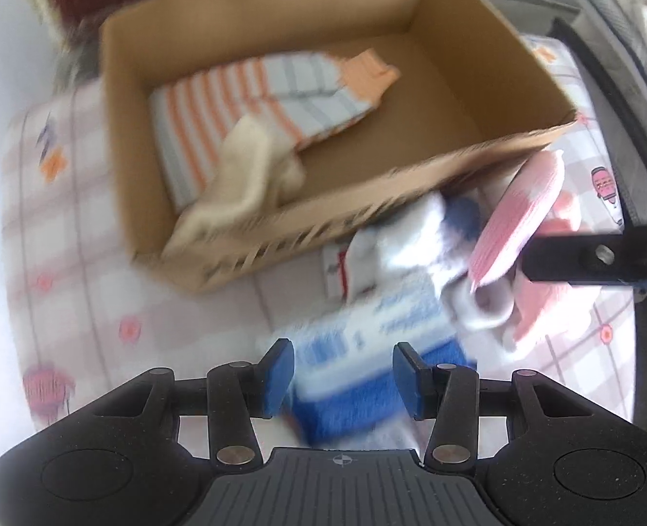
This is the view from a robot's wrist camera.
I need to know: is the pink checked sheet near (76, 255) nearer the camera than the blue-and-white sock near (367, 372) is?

no

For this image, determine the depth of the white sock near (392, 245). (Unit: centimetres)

approximately 23.5 cm

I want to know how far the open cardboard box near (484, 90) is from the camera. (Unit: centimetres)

approximately 28.6 cm

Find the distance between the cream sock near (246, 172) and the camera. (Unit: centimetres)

approximately 21.3 cm

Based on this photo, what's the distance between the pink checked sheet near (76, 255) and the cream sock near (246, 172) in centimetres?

approximately 18.0 cm

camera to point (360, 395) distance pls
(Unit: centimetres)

approximately 20.5 cm

